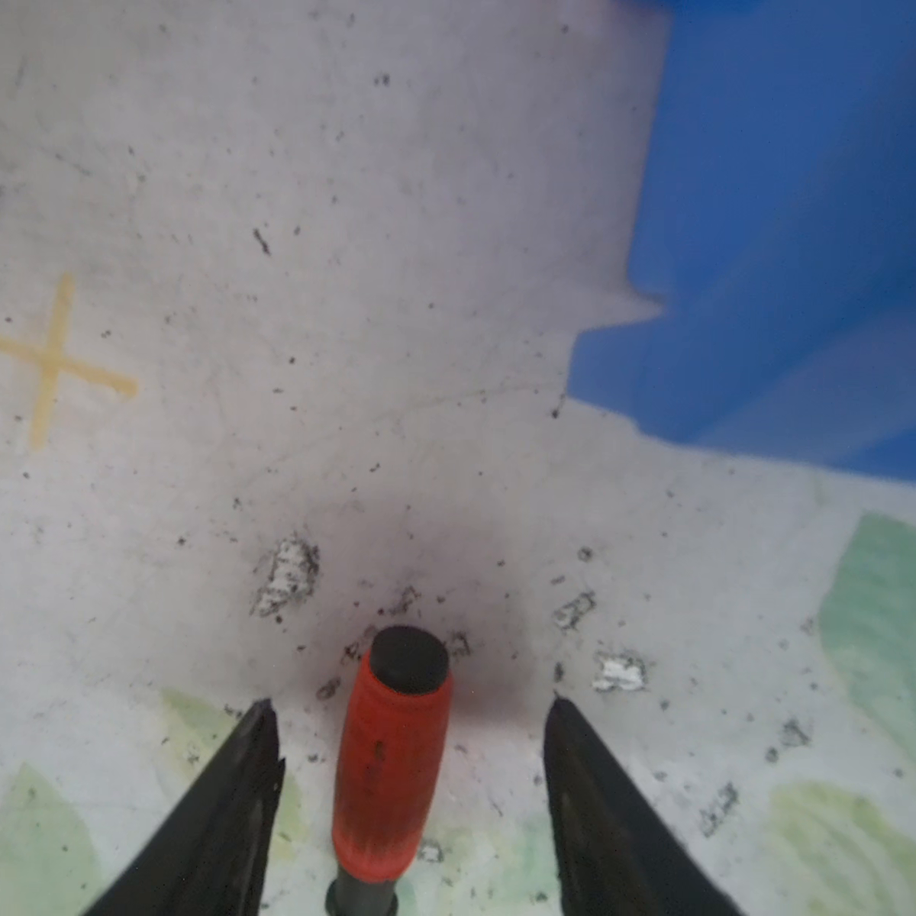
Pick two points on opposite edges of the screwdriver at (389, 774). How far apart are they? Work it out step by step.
True size ≈ 1.8 cm
Edges: (337, 765), (435, 782)
Size in pixels = √((435 - 337)² + (782 - 765)²) = 99 px
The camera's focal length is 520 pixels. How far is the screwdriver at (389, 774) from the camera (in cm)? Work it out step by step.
Depth = focal length × true size / size in pixels = 520 × 1.8 / 99 = 9.5 cm
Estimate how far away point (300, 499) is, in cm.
10.0
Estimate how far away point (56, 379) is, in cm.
9.8
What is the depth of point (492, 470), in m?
0.10
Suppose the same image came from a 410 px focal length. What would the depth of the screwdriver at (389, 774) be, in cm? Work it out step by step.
Depth = focal length × true size / size in pixels = 410 × 1.8 / 99 = 7.5 cm
